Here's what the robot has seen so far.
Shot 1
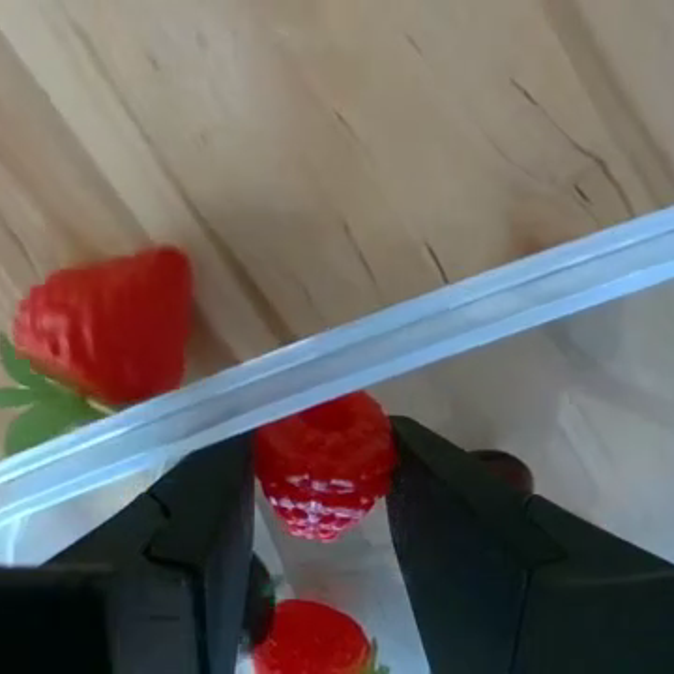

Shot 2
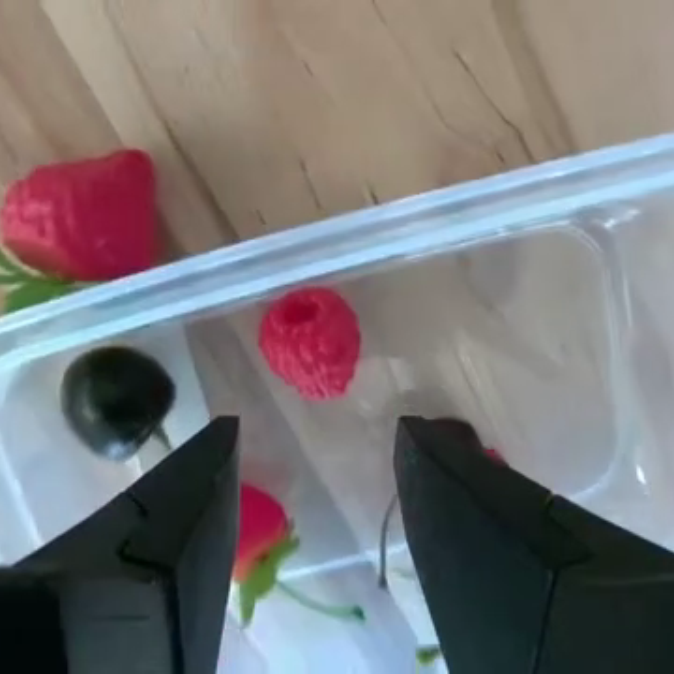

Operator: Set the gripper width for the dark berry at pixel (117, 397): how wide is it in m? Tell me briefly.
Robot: I'd put it at 0.024 m.
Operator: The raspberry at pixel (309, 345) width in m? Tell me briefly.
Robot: Approximately 0.022 m.
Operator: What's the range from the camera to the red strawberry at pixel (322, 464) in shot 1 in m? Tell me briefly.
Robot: 0.094 m or so.
